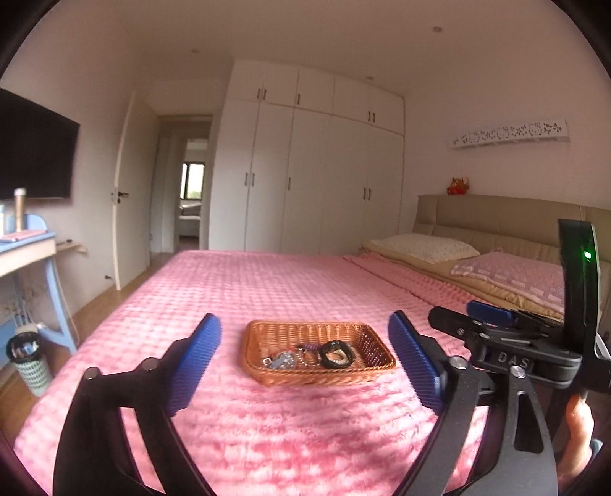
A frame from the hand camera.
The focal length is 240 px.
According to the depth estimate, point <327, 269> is 133 centimetres from the camera.
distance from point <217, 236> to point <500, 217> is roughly 238 centimetres
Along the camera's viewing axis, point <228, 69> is 202 centimetres out.
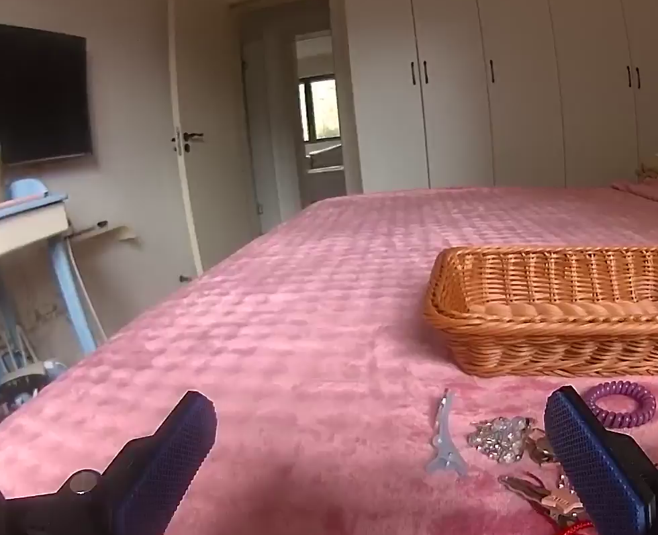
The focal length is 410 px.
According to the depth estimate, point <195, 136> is 224 centimetres from the camera.
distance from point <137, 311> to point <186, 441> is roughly 202 centimetres
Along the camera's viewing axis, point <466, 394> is 27 centimetres out.
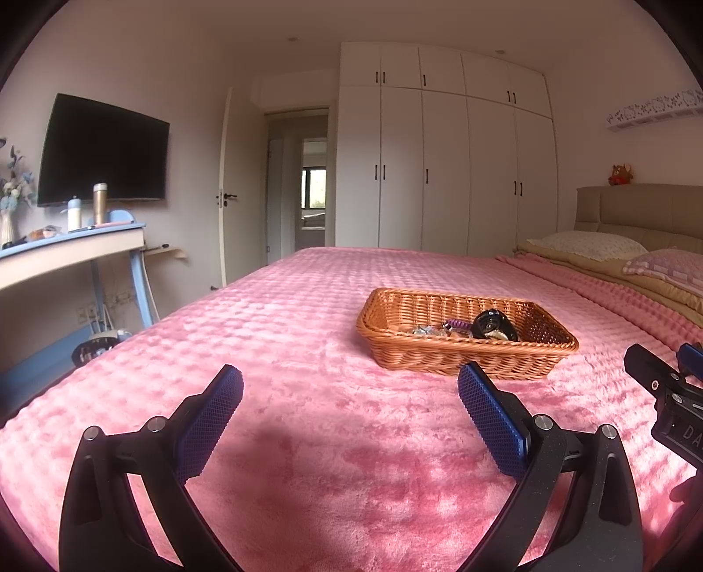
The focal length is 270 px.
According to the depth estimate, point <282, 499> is 14 centimetres from the camera.
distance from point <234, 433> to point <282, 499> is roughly 8 centimetres
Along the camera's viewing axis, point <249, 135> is 229 centimetres out.
